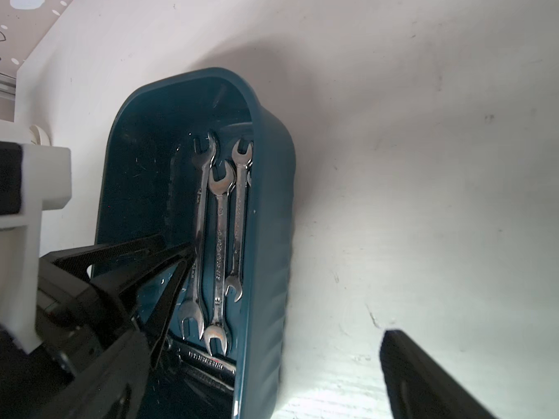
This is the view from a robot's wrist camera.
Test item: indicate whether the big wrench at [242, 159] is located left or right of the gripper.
left
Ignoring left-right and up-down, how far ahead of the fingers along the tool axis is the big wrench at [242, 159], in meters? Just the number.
0.154
